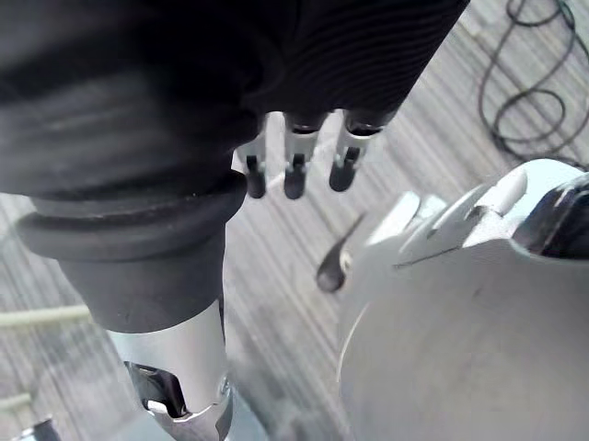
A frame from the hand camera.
Q: Tell me how far into the scene the surface at [255, 245] sits, measured from the camera. Measure in mm.
A: 592 mm
Q: The surface at [567, 415] is how far from the camera? Measure in mm.
A: 88 mm
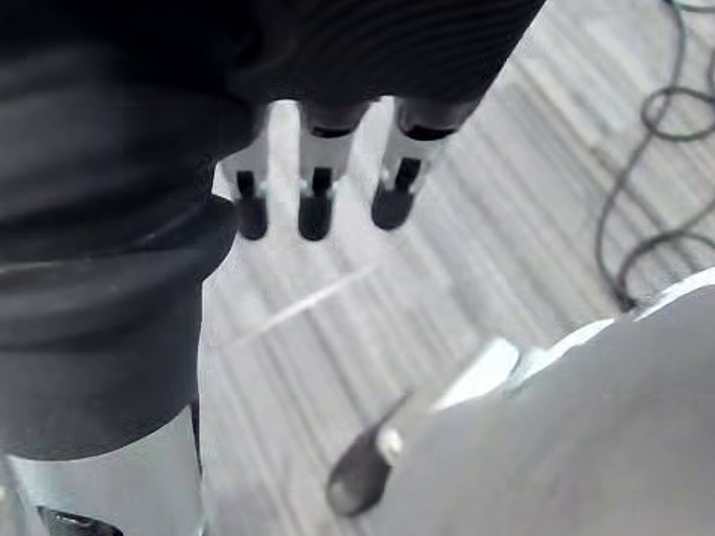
Q: Tell me how far into the scene the surface at [490, 62] sits, measured from the camera. Measure in mm.
A: 92 mm
Q: The surface at [429, 285] is how far from the camera? Measure in mm.
A: 705 mm
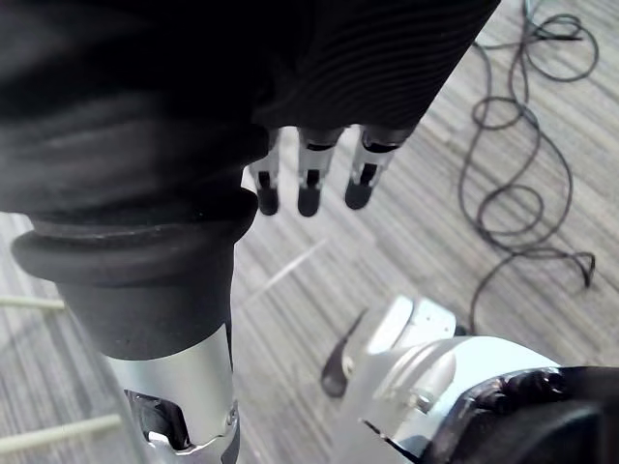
Q: Tell me how far into the scene the surface at [386, 260] sits, measured from the camera. Measure in mm.
A: 684 mm
Q: The surface at [531, 206] is how far from the camera? Measure in mm.
A: 677 mm
